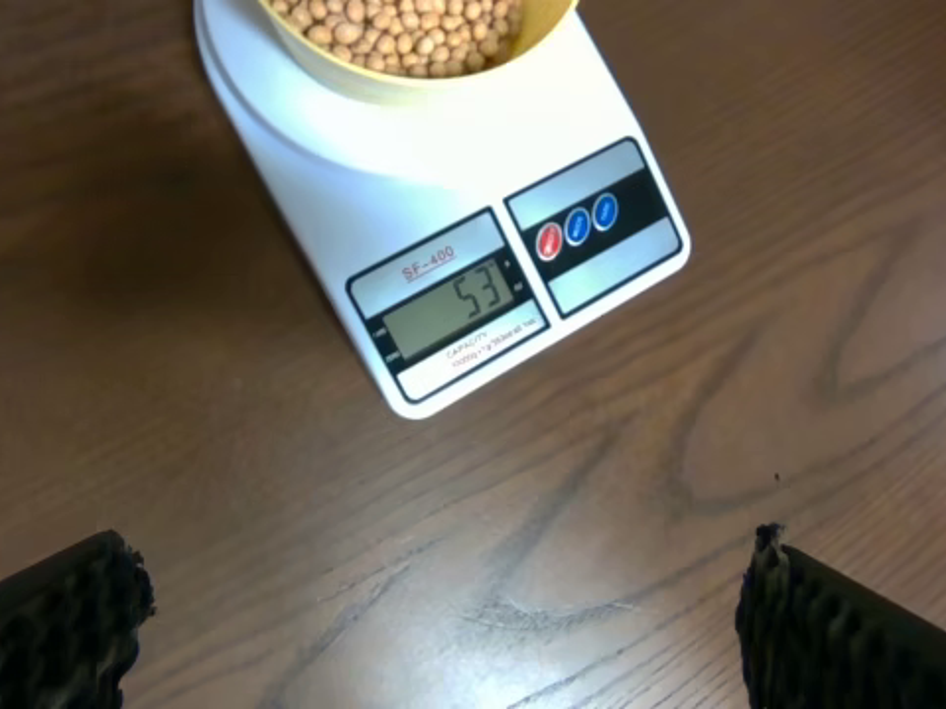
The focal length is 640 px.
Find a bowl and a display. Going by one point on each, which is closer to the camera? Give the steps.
Bowl: at (357, 81), depth ≈ 19.9 cm
Display: at (472, 294), depth ≈ 25.5 cm
Compare the depths: 19.9 < 25.5
Closer to the camera: bowl
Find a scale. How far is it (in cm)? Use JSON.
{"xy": [479, 209], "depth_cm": 25.5}
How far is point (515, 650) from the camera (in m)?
0.26
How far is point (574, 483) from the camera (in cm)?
27.6
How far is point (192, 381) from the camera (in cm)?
24.9
